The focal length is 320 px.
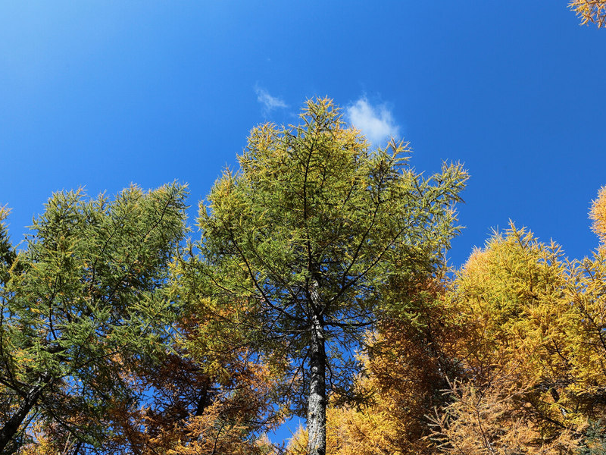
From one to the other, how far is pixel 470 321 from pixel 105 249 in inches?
369

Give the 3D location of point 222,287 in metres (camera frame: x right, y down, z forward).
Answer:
(-1.62, 1.18, 6.25)

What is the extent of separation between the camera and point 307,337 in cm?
754

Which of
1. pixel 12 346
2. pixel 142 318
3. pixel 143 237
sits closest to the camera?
pixel 12 346

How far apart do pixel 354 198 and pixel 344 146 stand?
3484mm

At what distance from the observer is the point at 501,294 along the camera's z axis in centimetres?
886

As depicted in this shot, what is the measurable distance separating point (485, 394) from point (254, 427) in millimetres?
5971

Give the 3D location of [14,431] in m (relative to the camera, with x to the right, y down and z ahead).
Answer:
(-5.80, 4.10, 6.13)

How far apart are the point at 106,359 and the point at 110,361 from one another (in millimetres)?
189

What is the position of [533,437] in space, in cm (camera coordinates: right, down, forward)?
(456, 415, 649)

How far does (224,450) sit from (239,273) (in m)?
4.02

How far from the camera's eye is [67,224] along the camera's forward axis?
8.23 metres

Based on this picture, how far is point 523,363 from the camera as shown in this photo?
24.5 ft

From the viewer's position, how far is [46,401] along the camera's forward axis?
20.9ft

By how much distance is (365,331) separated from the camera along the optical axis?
7.63 metres

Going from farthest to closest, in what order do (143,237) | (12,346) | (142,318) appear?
(143,237) → (142,318) → (12,346)

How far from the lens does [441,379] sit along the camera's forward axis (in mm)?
8189

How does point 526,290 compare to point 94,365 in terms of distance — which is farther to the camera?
point 526,290

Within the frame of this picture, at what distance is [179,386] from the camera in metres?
8.76

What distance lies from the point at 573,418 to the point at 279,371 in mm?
7381

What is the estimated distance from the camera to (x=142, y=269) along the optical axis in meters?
8.17

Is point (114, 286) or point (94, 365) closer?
point (94, 365)

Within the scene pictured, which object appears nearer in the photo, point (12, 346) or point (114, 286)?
point (12, 346)
